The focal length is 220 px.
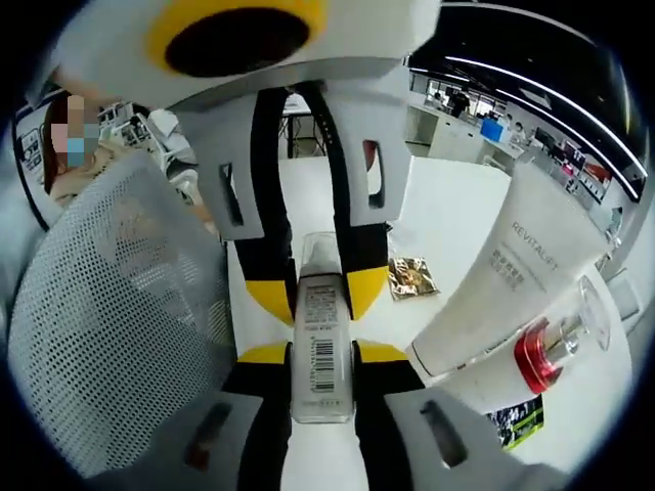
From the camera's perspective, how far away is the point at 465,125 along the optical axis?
2.091 metres

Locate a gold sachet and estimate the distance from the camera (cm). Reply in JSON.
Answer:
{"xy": [409, 276], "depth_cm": 25.2}

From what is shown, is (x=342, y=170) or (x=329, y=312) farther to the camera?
(x=329, y=312)

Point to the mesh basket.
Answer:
[113,327]

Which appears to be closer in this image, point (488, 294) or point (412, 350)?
point (488, 294)

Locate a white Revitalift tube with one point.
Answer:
[512,276]

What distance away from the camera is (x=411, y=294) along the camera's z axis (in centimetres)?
23.4

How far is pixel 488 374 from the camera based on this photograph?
0.257ft

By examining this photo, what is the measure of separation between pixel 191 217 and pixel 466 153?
9.046ft

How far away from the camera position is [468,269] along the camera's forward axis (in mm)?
270

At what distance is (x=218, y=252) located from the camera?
0.253m

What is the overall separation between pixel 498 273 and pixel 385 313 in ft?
0.486

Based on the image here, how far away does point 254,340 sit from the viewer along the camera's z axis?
0.602 feet

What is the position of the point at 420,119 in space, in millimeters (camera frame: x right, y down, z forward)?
(1548, -2072, 2838)

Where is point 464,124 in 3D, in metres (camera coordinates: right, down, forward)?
(1.880, -1.649, 2.130)

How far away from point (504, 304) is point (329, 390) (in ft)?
0.313

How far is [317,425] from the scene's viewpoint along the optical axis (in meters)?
0.131

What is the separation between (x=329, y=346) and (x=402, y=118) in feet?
0.341

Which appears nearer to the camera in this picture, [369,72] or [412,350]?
[369,72]

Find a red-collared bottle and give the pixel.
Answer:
(558,343)

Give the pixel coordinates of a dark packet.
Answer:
(517, 419)

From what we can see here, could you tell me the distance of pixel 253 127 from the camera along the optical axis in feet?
0.224
